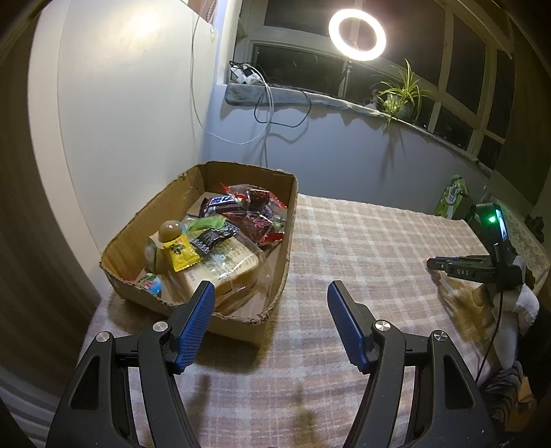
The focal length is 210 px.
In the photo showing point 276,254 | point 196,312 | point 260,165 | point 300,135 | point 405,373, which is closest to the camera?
point 196,312

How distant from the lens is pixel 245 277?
0.640ft

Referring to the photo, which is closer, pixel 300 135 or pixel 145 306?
pixel 145 306

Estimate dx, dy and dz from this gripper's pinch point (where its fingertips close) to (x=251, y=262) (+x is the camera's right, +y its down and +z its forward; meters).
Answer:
(-0.019, -0.001, 0.078)

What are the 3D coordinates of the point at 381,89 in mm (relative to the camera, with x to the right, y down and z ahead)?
(492, -625, 706)

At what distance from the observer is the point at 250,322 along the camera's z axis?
133 millimetres

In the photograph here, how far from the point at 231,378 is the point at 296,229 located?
0.751 feet

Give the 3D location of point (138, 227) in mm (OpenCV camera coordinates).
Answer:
(-151, -1, 208)

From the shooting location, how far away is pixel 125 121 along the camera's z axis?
206 millimetres

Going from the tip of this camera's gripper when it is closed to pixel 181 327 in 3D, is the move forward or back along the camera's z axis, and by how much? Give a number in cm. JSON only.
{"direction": "back", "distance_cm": 5.9}

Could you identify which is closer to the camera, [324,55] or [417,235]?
[417,235]

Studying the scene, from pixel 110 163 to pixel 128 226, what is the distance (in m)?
0.090

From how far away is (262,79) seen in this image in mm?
604

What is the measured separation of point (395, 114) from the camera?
60.2 centimetres

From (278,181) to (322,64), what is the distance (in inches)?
52.84

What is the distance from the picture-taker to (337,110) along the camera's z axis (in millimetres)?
645

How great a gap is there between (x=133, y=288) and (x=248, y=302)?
114mm

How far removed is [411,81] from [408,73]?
0.042 metres

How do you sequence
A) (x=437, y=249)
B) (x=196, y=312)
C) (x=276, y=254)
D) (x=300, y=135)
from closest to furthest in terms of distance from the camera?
(x=196, y=312) < (x=276, y=254) < (x=437, y=249) < (x=300, y=135)

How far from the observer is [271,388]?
0.141 m

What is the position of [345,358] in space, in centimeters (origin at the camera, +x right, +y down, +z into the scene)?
(7.2, 12.6, 16.8)

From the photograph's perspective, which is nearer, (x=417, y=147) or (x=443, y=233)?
(x=443, y=233)

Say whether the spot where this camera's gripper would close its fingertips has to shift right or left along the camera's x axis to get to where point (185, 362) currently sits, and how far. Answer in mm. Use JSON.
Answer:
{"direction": "left", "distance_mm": 32}

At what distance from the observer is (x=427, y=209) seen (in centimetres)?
89.8

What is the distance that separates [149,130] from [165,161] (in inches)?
3.71

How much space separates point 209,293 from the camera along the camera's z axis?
0.346 feet

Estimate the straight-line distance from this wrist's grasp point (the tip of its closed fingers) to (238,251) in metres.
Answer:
0.093
